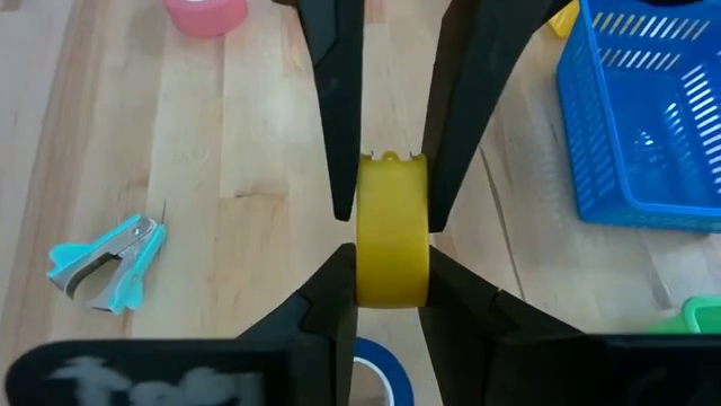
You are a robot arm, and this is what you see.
Question: Fingertips to the teal staple remover: how far?
Answer: 170 mm.

Question: Tell me the gap between the fingertips and the blue tape roll.
Answer: 88 mm.

